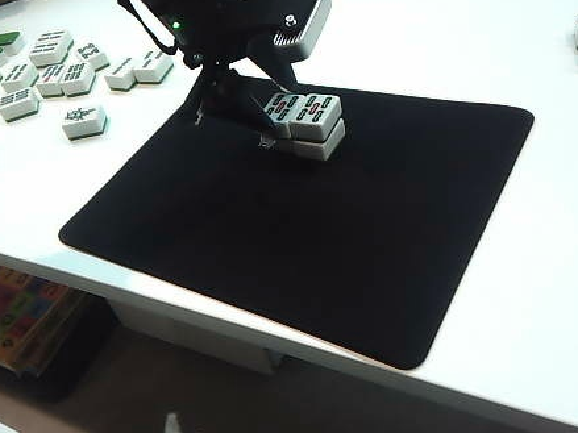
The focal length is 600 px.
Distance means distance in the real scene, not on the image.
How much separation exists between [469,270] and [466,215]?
0.054 m

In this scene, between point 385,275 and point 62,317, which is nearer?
point 385,275

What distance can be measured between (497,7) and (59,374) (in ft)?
3.829

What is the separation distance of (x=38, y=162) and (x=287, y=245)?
34.0 cm

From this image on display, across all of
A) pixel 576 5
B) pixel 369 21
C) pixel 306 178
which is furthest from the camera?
pixel 369 21

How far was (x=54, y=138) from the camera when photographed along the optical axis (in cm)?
69.5

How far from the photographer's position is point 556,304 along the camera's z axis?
0.415 m

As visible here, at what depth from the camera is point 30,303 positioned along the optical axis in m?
1.329

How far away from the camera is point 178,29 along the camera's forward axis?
471 millimetres

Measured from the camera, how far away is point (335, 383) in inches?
49.97

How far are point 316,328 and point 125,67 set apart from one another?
1.516ft

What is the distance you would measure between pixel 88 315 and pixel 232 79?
107.1 cm

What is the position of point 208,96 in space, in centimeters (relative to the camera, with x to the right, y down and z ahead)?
(-6.6, -9.9, 48.9)

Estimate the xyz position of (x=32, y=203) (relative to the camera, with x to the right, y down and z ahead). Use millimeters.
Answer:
(-270, -14, 613)

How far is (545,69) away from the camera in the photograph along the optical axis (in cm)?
60.0

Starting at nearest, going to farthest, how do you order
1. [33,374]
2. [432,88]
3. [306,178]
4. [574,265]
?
1. [574,265]
2. [306,178]
3. [432,88]
4. [33,374]

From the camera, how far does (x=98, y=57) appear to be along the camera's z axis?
0.782 m

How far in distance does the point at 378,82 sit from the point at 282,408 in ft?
2.698

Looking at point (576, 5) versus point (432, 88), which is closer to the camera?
point (432, 88)

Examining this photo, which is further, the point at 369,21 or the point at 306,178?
the point at 369,21

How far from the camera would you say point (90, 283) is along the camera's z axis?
526 mm

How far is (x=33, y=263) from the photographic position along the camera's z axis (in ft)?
1.811

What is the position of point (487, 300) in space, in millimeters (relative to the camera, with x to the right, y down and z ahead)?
(137, 58, 427)
